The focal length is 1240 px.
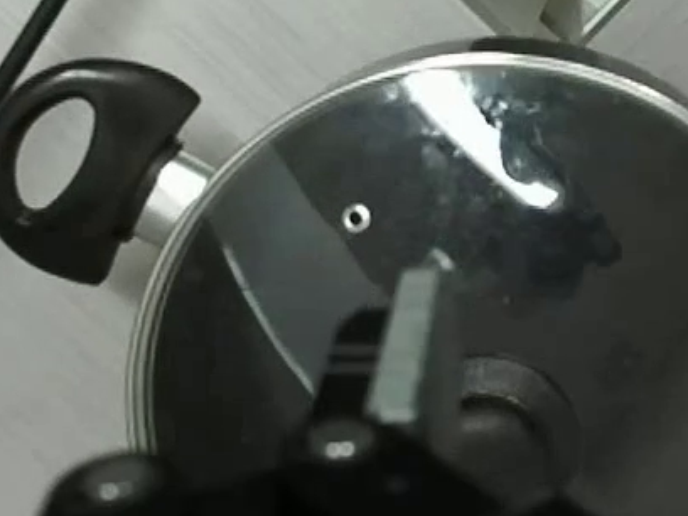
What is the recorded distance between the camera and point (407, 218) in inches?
16.92

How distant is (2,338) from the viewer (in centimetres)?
58.3

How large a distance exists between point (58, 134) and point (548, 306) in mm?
182

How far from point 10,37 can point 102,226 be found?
0.439ft

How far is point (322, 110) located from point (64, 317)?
0.21m

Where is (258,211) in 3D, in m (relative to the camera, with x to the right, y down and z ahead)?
(-0.028, -0.016, 0.436)

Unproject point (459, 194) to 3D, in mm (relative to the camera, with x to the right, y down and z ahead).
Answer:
(40, -22, 422)

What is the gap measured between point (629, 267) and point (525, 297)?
0.125 ft

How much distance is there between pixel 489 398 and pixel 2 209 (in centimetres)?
17.6

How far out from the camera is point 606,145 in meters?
0.40

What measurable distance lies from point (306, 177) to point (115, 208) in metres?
0.07

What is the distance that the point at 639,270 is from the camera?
0.41 meters

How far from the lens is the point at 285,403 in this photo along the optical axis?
0.47 m

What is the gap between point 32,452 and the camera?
1.954 ft

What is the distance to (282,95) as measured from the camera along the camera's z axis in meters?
0.52

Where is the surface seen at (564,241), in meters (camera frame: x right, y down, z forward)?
(0.075, -0.005, 0.419)

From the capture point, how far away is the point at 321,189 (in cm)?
43.0

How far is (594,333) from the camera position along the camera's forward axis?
426 millimetres
